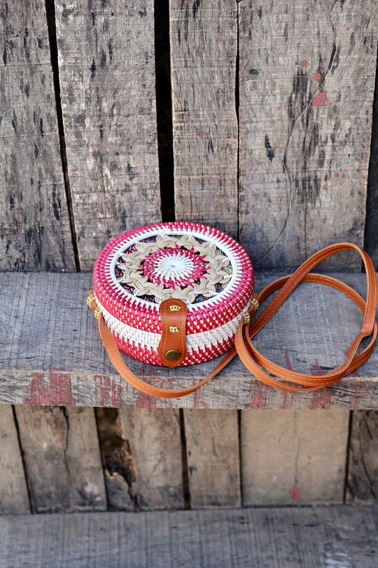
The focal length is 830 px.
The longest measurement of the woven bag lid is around 200 millimeters.
